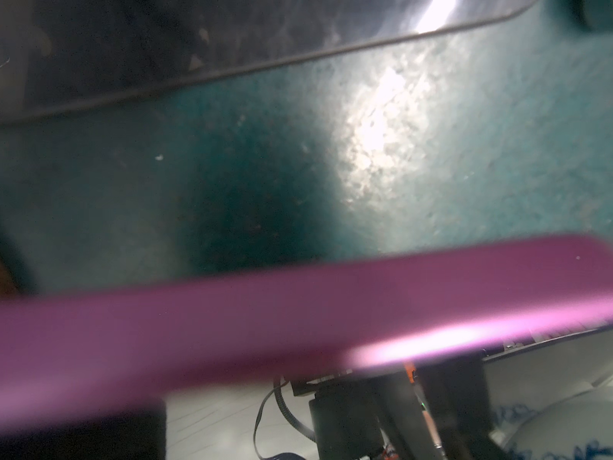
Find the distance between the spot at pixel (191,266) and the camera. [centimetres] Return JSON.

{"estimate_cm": 7.8}

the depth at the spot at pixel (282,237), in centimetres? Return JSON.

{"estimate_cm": 7.9}

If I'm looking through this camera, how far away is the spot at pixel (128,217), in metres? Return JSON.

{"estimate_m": 0.068}

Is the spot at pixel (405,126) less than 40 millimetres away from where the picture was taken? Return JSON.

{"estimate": false}

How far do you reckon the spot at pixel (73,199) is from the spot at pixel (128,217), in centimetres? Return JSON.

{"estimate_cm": 1.3}

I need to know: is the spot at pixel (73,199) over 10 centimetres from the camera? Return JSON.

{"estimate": false}

